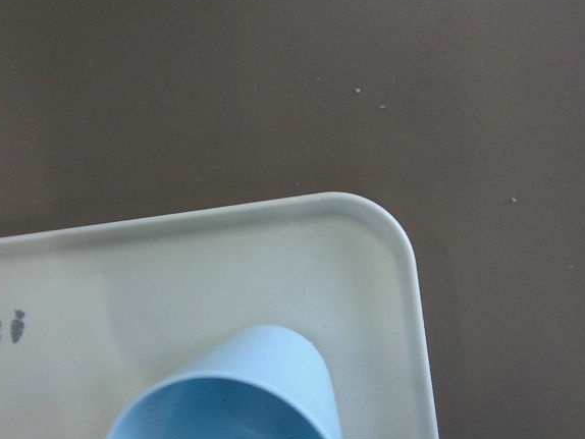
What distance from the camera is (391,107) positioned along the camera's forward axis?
0.687ft

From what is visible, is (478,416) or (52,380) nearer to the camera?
(478,416)

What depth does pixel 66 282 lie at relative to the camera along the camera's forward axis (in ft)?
0.759

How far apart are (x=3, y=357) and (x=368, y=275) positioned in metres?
0.188

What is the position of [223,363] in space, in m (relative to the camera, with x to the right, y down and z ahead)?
(-0.027, 0.057, 0.188)

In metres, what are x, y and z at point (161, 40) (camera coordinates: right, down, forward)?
(-0.061, -0.084, 0.219)

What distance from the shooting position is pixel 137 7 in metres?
0.219

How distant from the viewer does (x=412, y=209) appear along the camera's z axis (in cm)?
21.1

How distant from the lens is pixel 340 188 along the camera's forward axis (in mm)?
215

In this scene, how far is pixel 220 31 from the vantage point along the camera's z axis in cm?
21.6

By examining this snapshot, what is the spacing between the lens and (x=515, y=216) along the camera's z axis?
0.207m

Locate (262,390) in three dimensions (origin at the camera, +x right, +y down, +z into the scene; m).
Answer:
(-0.014, 0.077, 0.213)

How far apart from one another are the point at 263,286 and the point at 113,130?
104mm

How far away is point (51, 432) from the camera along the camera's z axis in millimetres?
238

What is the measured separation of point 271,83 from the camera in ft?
0.704

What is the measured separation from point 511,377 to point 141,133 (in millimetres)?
203

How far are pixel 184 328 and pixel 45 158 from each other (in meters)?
0.108

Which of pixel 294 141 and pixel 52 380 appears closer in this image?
pixel 294 141

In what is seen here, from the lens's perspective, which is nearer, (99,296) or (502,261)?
(502,261)

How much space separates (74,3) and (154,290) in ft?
0.470
